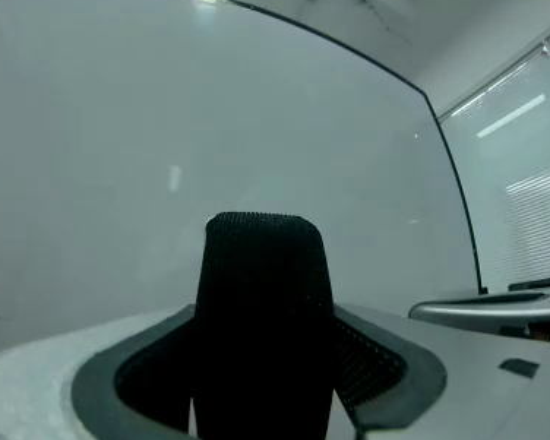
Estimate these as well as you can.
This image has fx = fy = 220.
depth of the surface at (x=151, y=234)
175 millimeters
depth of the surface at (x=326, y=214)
259 millimeters
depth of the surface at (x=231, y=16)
290 millimeters
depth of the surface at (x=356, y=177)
299 millimeters
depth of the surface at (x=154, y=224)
178 millimeters
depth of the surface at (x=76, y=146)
158 millimeters
